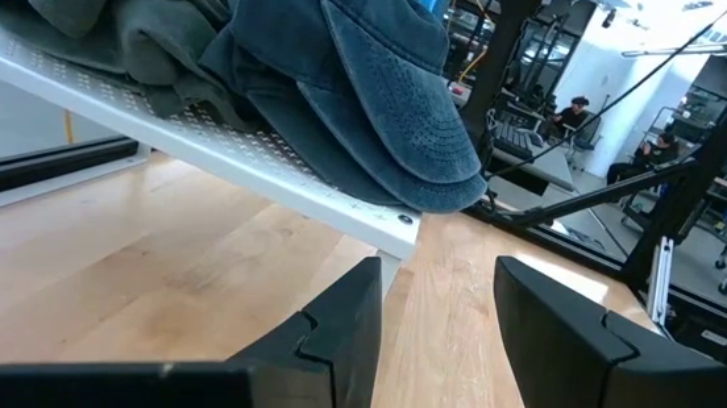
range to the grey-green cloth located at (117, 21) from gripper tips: 23.3 cm.
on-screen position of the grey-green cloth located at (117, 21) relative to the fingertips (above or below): Above.
